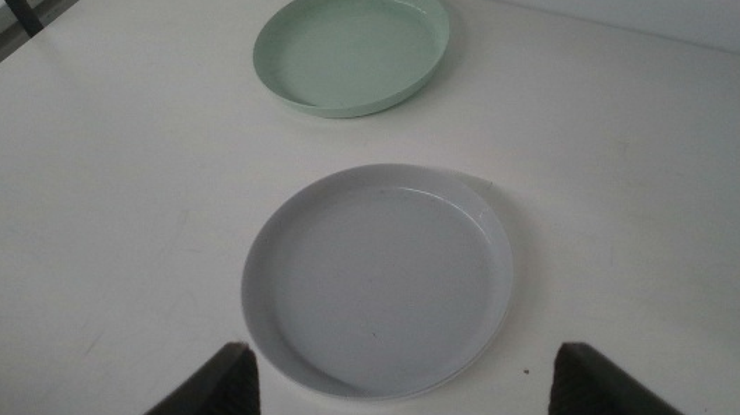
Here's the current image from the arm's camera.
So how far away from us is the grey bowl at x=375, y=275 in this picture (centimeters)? approximately 45.5cm
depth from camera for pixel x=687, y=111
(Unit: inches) approximately 20.2in
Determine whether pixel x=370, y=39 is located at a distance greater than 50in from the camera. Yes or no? no
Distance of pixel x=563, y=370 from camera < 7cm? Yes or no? no
